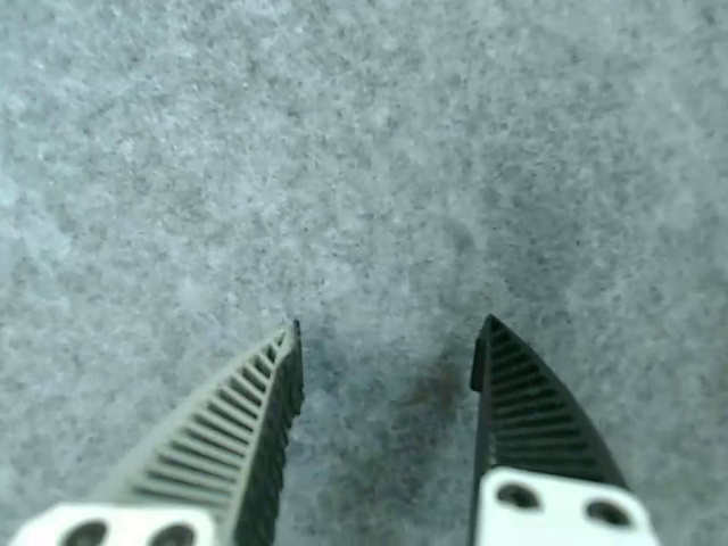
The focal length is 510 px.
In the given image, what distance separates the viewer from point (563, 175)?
12.0cm

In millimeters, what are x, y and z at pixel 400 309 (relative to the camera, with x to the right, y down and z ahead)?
(9, 8, 118)

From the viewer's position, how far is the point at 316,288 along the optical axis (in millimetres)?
114

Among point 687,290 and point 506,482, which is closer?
point 506,482

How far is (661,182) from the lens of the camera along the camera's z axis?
0.12 metres

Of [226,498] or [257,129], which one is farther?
[257,129]

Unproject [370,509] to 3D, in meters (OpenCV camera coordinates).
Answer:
(0.002, 0.056, 0.123)

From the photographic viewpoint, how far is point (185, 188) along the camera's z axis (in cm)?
10.6

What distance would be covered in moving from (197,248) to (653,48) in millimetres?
113

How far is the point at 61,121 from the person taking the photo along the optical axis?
0.330 feet

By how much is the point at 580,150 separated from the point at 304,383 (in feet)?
0.27

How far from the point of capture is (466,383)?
0.404ft

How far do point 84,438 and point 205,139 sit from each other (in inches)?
2.69

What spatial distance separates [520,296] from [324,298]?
47 millimetres

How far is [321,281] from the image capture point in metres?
0.11

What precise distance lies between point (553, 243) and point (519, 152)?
0.02m

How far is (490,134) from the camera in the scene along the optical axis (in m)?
0.12

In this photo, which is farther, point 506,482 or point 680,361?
point 680,361

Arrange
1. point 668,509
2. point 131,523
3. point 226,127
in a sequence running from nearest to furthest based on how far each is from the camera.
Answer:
point 131,523 < point 226,127 < point 668,509

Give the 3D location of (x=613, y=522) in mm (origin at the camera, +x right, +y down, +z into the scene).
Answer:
(36, 35, 73)

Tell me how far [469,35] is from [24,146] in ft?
0.31

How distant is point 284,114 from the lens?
10.8cm

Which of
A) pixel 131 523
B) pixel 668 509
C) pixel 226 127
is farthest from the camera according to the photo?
pixel 668 509
